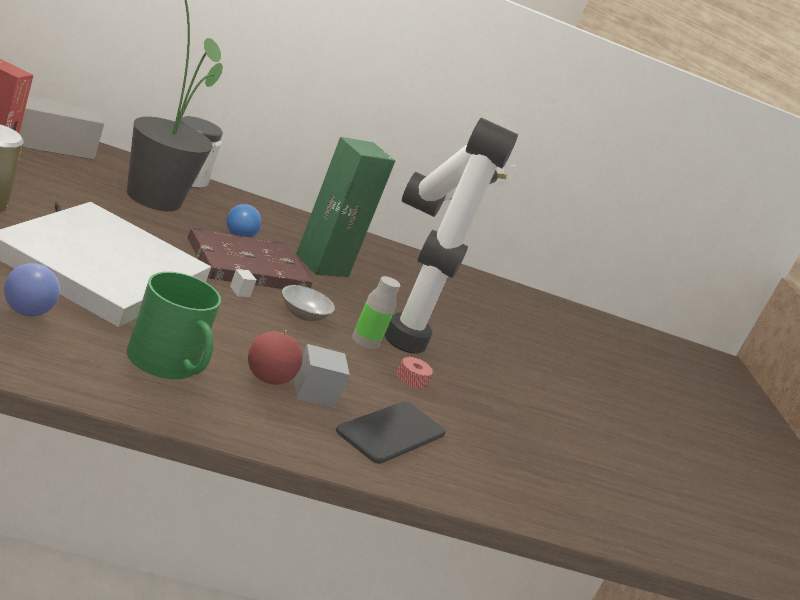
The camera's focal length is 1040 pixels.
the point at 357,251 distance to camera: 6 ft.
greater camera distance (the mug at pixel 174,328, the point at 410,276): The point at 410,276.
the box at pixel 249,256 z-depth: 5 ft.
true distance the point at 297,20 to the point at 608,537: 3 ft.
